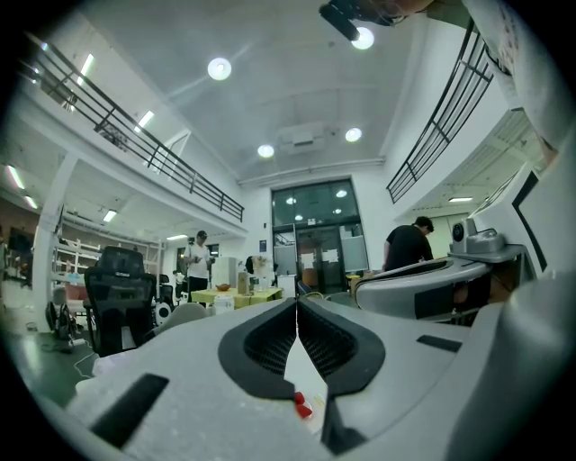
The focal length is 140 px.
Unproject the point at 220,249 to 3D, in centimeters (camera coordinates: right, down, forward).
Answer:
(-324.2, 85.9, 563.6)

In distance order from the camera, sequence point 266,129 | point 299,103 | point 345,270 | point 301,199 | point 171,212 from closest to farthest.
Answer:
point 171,212, point 299,103, point 266,129, point 345,270, point 301,199

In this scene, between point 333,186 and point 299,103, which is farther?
point 333,186

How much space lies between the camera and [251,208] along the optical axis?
5901 millimetres

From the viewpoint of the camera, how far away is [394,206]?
14.730ft

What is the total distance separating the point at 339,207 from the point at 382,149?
3048 millimetres

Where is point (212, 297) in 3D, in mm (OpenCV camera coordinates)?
(-1046, 880, 1534)

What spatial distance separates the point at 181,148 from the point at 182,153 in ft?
1.001

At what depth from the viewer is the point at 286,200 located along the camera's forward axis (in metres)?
6.026

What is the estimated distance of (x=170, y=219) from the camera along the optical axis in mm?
3245

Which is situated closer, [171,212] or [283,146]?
[171,212]

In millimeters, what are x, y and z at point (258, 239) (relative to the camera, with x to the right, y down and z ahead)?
(-1382, 379, 5454)

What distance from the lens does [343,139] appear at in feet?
14.626

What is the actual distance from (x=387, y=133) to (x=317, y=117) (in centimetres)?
262.9

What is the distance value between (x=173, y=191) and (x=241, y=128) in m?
3.059

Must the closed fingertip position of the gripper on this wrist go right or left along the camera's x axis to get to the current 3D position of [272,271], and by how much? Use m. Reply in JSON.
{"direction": "left", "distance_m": 0.754}

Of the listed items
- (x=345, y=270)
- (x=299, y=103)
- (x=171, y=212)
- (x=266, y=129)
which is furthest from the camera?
(x=345, y=270)

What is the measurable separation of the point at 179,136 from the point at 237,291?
551.6 cm

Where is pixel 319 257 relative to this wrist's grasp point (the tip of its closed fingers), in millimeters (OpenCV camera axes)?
(1050, 969, 5043)

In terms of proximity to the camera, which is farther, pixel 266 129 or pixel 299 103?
pixel 266 129

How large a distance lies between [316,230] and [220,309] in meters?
5.118

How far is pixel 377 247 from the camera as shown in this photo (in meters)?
4.545

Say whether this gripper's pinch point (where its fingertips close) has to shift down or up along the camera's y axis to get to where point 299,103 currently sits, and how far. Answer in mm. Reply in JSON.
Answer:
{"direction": "up", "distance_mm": 3941}

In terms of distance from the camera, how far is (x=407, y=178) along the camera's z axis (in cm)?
350.7

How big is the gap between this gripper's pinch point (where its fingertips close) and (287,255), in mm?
5360

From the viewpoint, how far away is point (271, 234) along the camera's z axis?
5531 mm

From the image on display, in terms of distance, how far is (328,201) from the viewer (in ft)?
18.438
